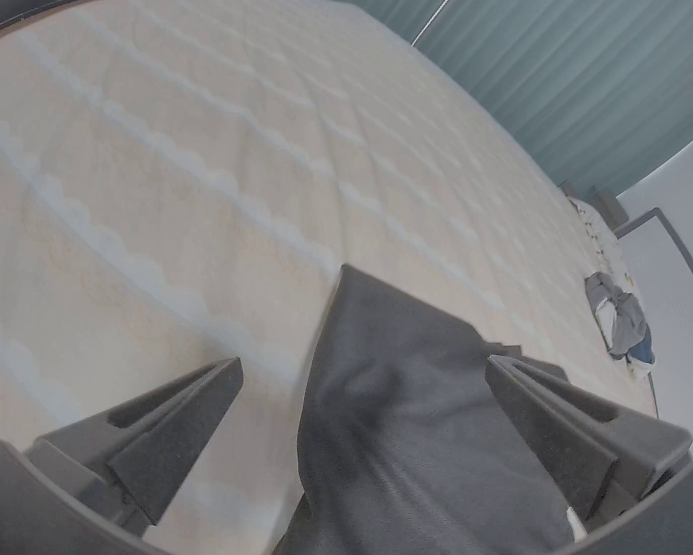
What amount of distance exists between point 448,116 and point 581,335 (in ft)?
1.824

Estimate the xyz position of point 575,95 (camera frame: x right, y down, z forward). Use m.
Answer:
(1.265, -0.950, 0.903)

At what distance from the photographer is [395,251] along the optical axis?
0.740 ft

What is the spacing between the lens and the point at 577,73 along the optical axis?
811mm

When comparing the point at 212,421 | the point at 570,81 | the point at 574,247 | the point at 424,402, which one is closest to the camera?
the point at 212,421

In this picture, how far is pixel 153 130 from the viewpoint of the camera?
0.145 meters

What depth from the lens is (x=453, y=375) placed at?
0.172m

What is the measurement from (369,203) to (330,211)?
47mm

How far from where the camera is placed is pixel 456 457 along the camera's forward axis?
15.2cm

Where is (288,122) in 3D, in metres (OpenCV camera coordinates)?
(-0.057, -0.146, 0.221)

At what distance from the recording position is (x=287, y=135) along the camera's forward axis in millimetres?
214

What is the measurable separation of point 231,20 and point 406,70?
45.6 cm

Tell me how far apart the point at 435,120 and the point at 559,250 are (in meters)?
0.446

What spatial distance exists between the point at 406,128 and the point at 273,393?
378 millimetres

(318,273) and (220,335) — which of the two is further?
(318,273)

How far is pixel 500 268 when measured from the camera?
316mm

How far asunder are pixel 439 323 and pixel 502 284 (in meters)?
0.177

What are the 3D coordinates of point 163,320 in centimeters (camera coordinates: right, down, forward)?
(-9.1, 2.4, 11.7)

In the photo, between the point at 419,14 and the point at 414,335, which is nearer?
the point at 414,335

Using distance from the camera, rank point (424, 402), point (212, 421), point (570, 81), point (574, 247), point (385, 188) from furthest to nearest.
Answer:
point (570, 81) → point (574, 247) → point (385, 188) → point (424, 402) → point (212, 421)

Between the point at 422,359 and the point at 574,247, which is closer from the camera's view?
the point at 422,359

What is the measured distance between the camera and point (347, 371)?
0.144 meters

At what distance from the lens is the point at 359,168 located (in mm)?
246
